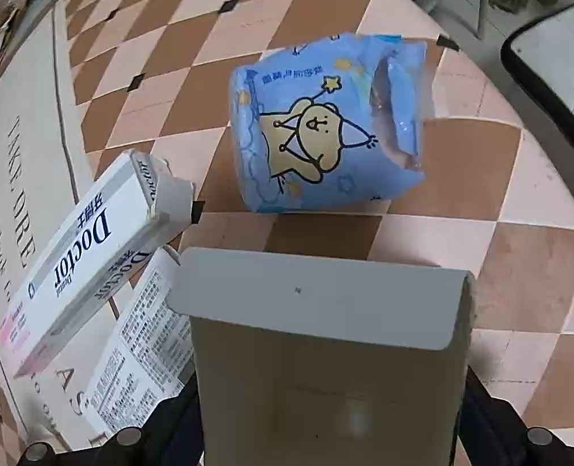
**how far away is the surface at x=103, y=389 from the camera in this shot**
20.6 centimeters

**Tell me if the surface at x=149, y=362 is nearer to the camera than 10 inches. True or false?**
true

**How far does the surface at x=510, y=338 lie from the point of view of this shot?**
13.1 centimeters

